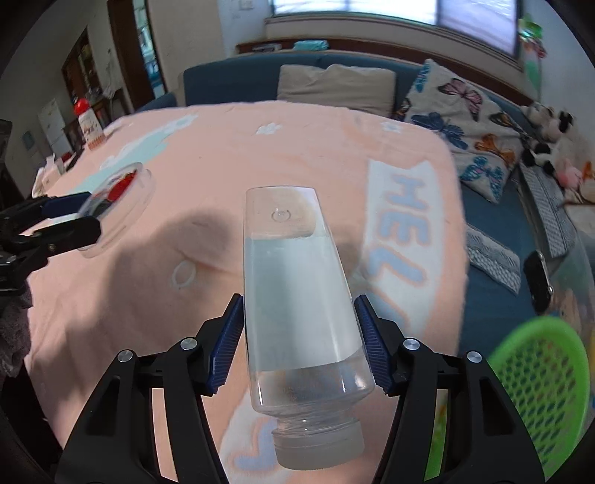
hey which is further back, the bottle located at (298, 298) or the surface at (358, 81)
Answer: the surface at (358, 81)
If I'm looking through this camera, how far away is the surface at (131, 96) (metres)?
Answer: 1.681 metres
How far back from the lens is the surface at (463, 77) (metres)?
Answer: 0.757 metres
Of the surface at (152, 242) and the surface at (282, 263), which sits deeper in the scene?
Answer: the surface at (152, 242)
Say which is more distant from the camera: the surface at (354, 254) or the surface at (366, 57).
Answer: the surface at (366, 57)
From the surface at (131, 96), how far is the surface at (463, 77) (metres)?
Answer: 3.050 metres
